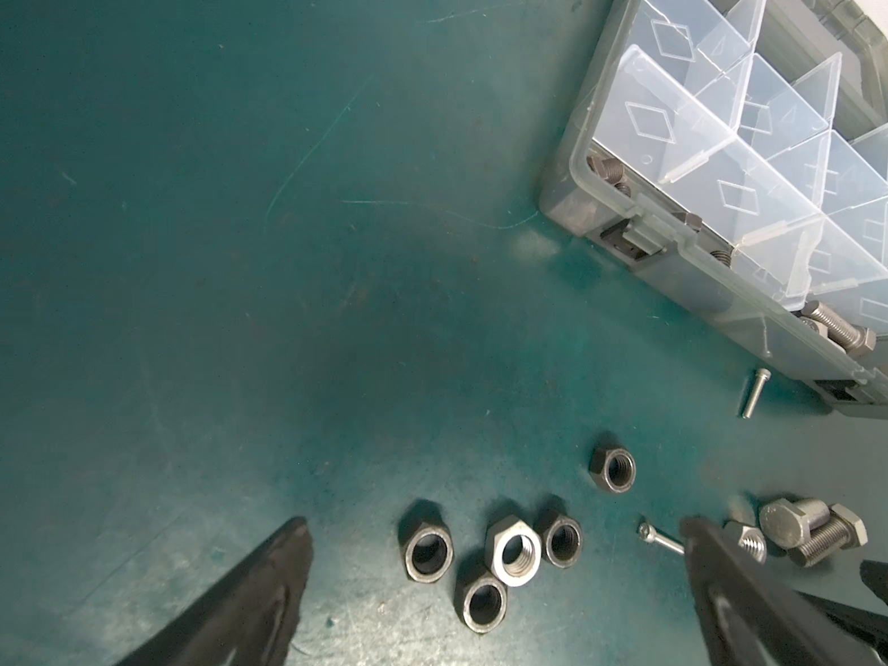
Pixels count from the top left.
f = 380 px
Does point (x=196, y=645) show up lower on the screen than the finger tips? Yes.
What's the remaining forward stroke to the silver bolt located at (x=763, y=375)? 15.7 centimeters.
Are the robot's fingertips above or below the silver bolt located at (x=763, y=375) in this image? Below.
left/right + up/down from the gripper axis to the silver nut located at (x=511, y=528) Right 0.8 centimeters / down 6.4 centimeters.
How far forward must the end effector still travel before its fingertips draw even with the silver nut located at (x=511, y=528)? 5.4 centimeters.
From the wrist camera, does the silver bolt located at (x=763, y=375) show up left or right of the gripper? Right.
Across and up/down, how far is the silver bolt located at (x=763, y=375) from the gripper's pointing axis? Right 18.7 centimeters / down 5.6 centimeters.
